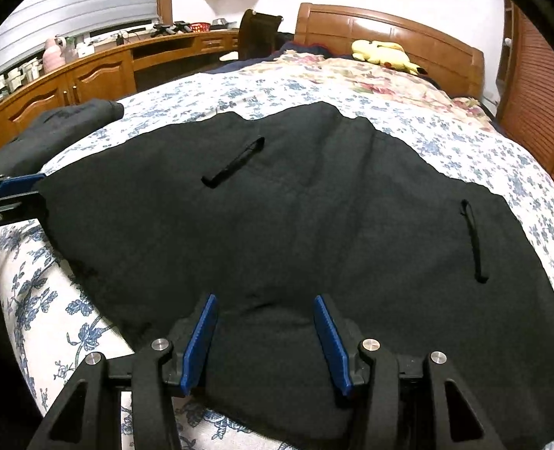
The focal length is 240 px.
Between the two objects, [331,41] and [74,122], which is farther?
[331,41]

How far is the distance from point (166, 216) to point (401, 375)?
0.184 m

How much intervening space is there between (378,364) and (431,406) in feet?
0.082

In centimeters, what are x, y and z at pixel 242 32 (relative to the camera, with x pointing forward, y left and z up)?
(98.2, 16.9, 100.8)

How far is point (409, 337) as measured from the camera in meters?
0.125

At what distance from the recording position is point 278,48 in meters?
1.305

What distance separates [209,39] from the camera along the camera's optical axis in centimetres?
129.1

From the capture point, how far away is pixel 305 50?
1309mm

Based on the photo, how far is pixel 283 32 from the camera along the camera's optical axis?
4.822 ft

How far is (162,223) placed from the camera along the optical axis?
177mm

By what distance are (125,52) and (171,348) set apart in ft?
4.554

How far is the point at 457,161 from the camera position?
0.318 m

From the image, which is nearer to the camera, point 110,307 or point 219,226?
point 110,307

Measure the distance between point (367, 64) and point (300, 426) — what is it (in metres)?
1.611

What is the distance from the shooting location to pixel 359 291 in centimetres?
15.3

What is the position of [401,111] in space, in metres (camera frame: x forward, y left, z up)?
(0.464, -0.281, 0.261)

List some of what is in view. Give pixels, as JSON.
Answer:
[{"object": "folded grey garment", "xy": [47, 131]}, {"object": "wooden desk", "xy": [74, 81]}]

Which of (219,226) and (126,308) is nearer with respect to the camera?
(126,308)
